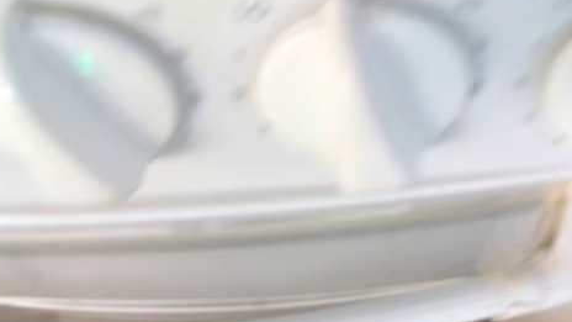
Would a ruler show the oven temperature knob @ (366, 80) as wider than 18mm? yep
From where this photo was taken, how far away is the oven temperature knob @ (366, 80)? 15.4cm
